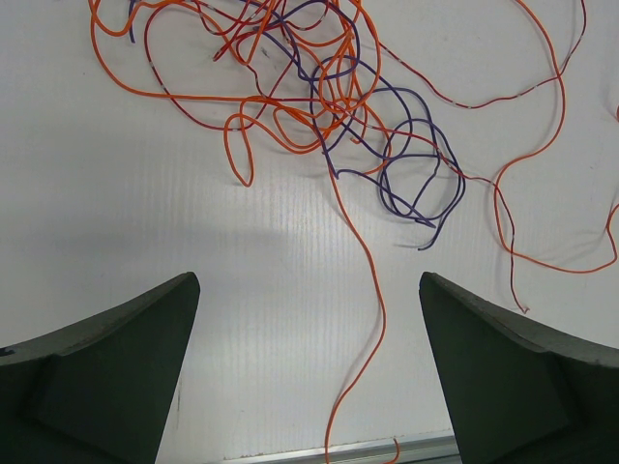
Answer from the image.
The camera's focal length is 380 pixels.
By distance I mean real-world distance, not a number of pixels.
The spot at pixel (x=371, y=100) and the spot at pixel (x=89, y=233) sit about 19.7 centimeters from each other.
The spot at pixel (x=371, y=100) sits 26.0 centimeters from the camera.
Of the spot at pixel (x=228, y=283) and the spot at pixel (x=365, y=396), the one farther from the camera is the spot at pixel (x=365, y=396).
